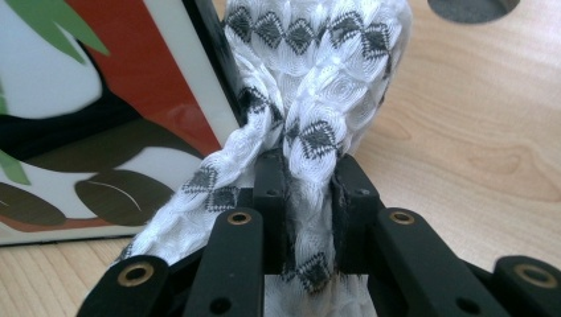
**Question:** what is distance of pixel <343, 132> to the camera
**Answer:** About 0.084 m.

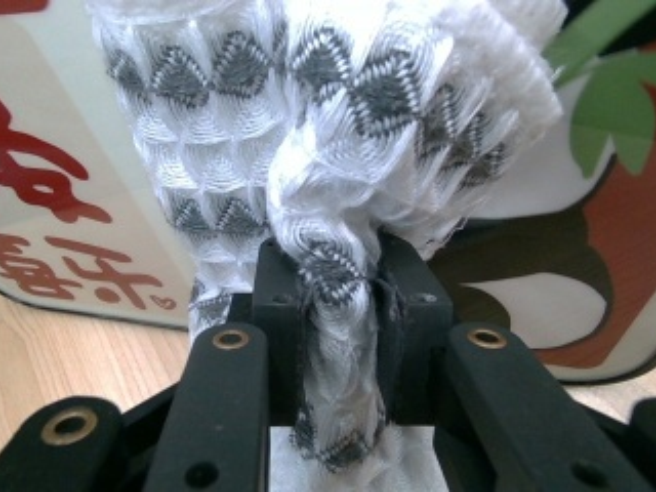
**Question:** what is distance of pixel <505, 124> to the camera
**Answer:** About 0.072 m.

